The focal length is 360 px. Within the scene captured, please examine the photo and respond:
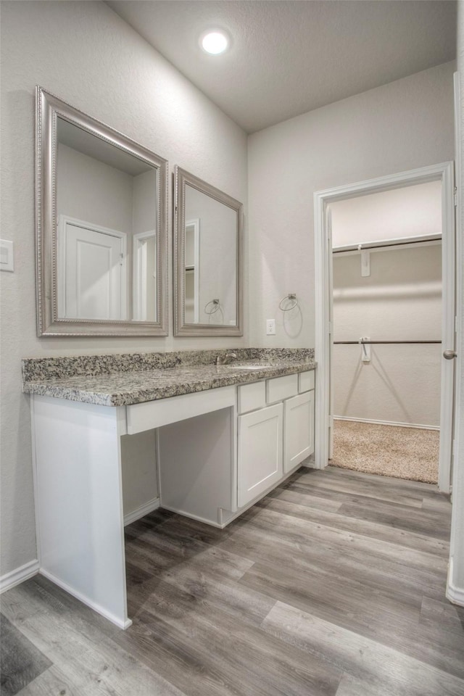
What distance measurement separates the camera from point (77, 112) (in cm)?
162

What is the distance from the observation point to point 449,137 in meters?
2.16

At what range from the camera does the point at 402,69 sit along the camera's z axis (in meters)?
2.22

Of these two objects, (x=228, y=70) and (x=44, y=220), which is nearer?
(x=44, y=220)

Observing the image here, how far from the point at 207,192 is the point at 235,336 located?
1042 mm

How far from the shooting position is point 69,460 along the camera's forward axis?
1.33 metres

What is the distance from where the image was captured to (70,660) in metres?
1.09

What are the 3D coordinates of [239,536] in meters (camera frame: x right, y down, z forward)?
(0.04, 0.93, 1.77)

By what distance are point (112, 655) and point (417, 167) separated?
2.84 metres

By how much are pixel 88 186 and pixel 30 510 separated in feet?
4.77

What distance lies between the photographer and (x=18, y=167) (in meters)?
1.42

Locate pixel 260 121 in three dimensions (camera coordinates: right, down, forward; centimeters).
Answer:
(22, -175, 276)

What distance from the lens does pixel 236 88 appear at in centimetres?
239

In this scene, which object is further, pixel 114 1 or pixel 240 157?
pixel 240 157

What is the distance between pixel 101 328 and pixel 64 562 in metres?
1.00

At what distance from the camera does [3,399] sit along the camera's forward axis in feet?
4.55

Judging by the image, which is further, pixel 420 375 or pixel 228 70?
pixel 420 375

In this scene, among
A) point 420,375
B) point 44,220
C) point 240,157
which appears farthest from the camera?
point 420,375

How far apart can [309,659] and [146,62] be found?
279cm

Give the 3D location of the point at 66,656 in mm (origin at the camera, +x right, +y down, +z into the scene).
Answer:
(-511, 951, 1104)

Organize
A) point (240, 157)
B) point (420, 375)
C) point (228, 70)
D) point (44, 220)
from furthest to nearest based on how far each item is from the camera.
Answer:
1. point (420, 375)
2. point (240, 157)
3. point (228, 70)
4. point (44, 220)

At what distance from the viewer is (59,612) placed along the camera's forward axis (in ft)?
4.20

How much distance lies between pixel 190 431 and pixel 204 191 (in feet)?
5.20
